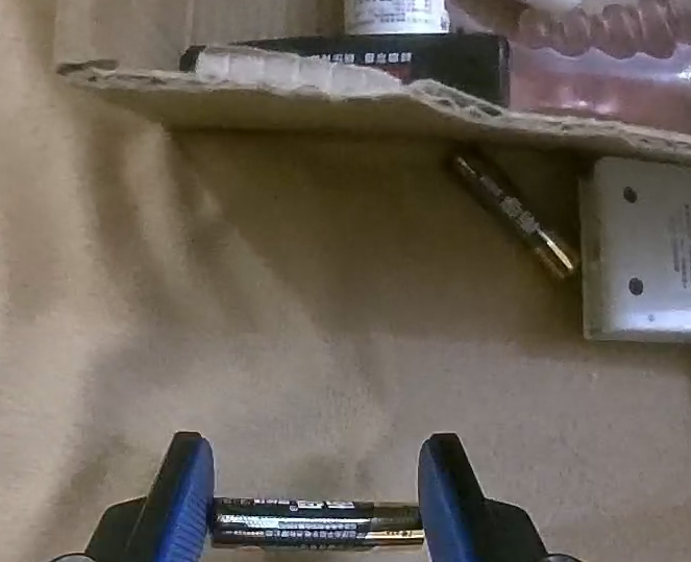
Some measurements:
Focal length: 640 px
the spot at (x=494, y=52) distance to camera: 12.5 centimetres.
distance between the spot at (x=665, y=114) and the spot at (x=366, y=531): 14.3 centimetres.
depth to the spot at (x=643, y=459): 15.5 centimetres.
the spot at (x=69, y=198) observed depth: 14.2 centimetres.
